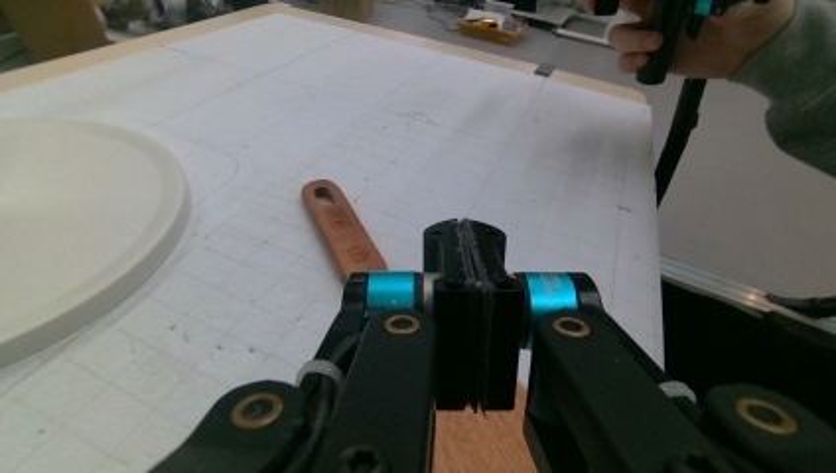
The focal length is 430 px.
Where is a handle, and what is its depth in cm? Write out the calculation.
Position in the image: (336, 223)
Edges: (321, 238), (360, 218)
Apparent size = √((360 - 321)² + (238 - 218)²) = 44 px
Real size ≈ 2.7 cm
Depth = focal length · real size / apparent size = 430 · 2.7 / 44 = 26.4 cm
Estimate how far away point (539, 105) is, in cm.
44.1
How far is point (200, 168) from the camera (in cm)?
29.1
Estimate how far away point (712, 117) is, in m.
2.379
